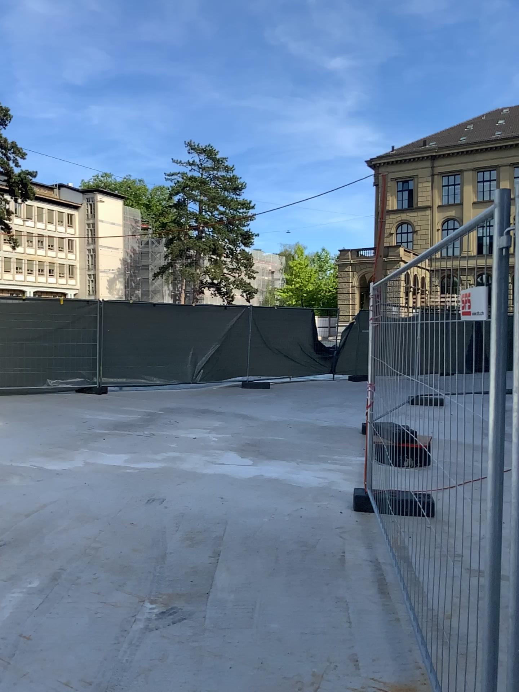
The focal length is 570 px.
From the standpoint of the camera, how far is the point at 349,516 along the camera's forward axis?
4.80m

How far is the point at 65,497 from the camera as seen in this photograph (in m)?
4.97

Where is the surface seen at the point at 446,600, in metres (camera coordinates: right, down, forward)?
(1.06, 1.48, 3.24)

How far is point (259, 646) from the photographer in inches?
113

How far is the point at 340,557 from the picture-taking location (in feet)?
13.0

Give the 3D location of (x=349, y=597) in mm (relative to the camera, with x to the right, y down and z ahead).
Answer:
(530, 1519, 3367)

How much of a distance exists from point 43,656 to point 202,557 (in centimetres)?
135

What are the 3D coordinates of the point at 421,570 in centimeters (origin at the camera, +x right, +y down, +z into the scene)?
(105, 149, 369)

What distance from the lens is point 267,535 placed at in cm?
436

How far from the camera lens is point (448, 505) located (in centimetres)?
321

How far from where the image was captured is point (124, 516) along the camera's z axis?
15.1 ft

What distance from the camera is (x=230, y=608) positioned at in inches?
127

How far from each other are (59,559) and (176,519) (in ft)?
3.37

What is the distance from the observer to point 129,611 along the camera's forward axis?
3.18 m
